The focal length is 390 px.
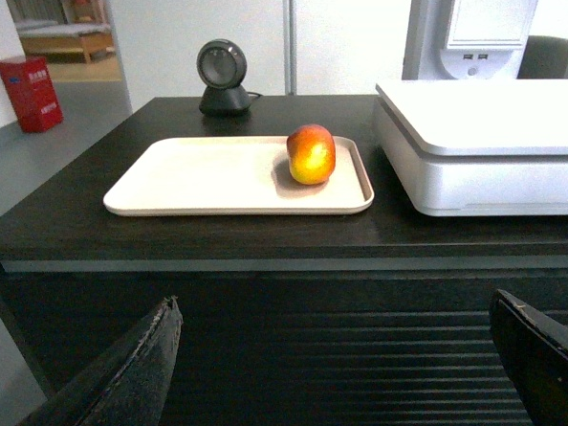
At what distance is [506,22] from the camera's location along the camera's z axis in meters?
0.565

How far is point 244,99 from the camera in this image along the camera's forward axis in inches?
29.51

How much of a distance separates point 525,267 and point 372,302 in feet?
0.498

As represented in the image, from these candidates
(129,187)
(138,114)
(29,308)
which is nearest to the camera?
(29,308)

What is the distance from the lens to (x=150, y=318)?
0.295 ft

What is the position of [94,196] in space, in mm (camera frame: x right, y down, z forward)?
(-225, -19, 467)

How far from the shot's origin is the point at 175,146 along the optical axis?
59.2 cm

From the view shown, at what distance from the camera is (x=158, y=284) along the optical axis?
1.296 feet

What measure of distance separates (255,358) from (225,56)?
20.69 inches

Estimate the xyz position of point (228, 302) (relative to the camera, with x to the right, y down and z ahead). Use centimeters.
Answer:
(-5.6, 9.0, 39.1)

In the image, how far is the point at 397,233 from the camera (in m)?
0.374

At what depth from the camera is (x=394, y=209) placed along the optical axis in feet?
1.359

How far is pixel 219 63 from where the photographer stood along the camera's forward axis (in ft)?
2.324

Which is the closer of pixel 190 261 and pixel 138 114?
pixel 190 261

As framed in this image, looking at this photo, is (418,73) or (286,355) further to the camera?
(418,73)

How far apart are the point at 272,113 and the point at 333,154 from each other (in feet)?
1.045

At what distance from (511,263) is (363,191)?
168mm

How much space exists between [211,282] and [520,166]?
1.013 ft

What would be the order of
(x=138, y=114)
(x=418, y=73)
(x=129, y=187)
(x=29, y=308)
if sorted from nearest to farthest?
1. (x=29, y=308)
2. (x=129, y=187)
3. (x=418, y=73)
4. (x=138, y=114)

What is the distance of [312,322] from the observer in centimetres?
39.9

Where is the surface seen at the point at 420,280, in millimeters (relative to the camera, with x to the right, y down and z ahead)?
(133, 66, 371)

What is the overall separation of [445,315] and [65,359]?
423 mm

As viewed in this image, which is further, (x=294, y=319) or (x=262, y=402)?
(x=262, y=402)
